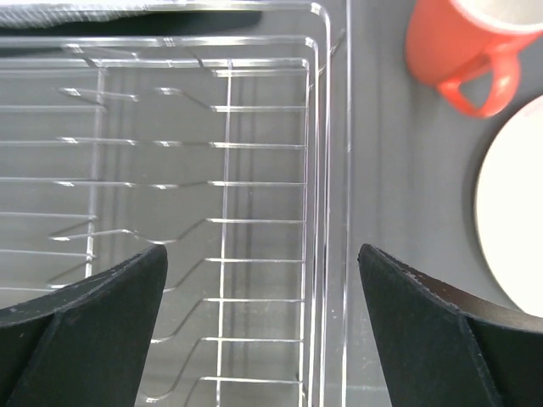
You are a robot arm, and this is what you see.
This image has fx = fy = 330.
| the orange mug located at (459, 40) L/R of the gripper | right |
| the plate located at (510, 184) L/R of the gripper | right |
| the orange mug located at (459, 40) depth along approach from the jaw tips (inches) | 5.1 |
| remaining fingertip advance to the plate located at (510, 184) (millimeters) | 104 |
